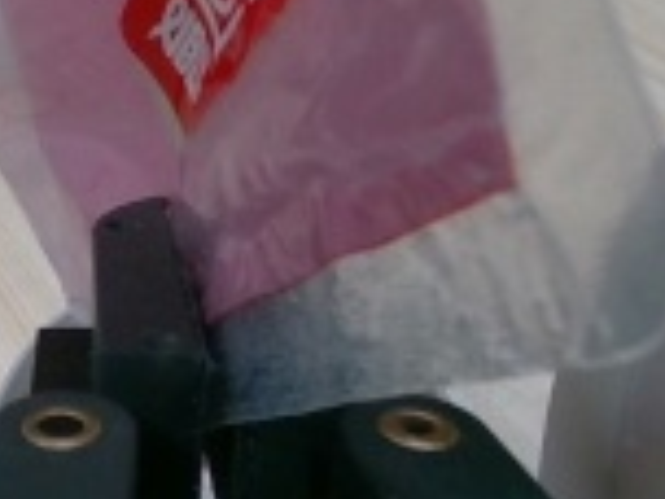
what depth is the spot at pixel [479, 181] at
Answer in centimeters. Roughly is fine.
7 cm.
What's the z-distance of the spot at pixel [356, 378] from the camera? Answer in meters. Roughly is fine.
0.08 m.
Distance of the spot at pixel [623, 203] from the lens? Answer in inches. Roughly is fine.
3 in.
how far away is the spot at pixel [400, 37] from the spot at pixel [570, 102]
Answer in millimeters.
14 mm.
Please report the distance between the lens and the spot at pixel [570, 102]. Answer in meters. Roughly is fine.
0.07 m.
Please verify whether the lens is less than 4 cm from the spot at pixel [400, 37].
No.
